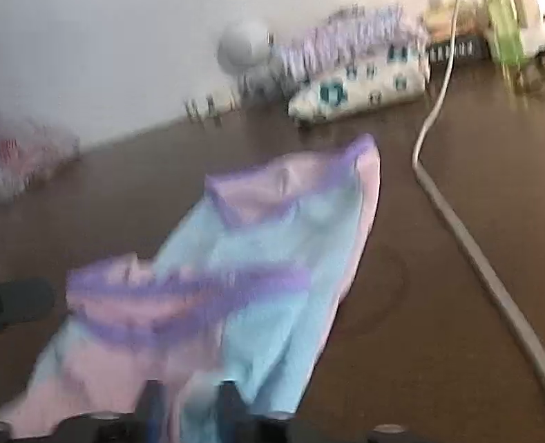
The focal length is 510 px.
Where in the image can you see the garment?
(224,275)

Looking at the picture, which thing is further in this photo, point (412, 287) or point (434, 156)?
point (434, 156)

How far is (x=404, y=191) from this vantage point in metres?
0.338

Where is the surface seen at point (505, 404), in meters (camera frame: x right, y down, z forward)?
(0.084, 0.061, 0.160)

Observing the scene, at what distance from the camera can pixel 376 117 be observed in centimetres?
51.7

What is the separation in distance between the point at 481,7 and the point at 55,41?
753mm

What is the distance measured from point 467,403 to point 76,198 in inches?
22.90

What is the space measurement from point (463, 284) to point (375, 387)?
0.073m

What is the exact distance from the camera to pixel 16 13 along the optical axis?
88.4 centimetres

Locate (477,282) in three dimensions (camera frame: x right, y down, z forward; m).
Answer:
(0.097, 0.026, 0.227)

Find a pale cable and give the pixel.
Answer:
(494, 285)

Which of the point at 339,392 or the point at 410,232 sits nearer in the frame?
the point at 339,392

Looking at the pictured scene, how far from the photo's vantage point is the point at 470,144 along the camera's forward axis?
37.8cm

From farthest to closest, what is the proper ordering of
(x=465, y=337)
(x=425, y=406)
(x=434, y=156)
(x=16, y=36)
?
1. (x=16, y=36)
2. (x=434, y=156)
3. (x=465, y=337)
4. (x=425, y=406)

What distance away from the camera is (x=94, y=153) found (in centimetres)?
88.7

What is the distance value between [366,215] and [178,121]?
0.635 metres

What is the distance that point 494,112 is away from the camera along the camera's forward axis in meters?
0.429

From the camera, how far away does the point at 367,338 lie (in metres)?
0.218

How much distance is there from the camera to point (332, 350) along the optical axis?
0.217m
